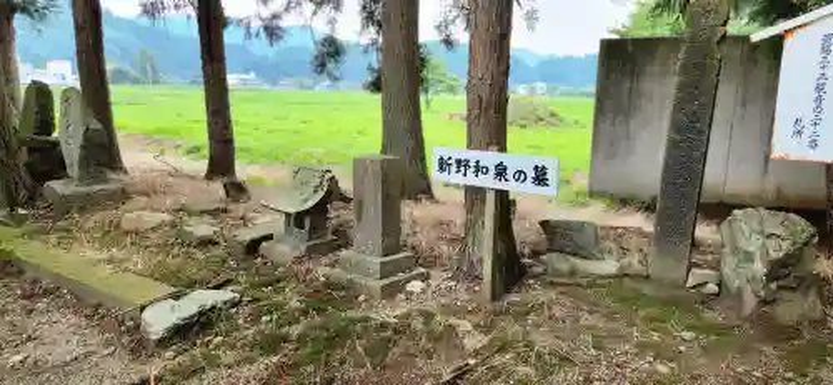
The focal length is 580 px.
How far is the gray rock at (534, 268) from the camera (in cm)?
467.2
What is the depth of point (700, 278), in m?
4.168
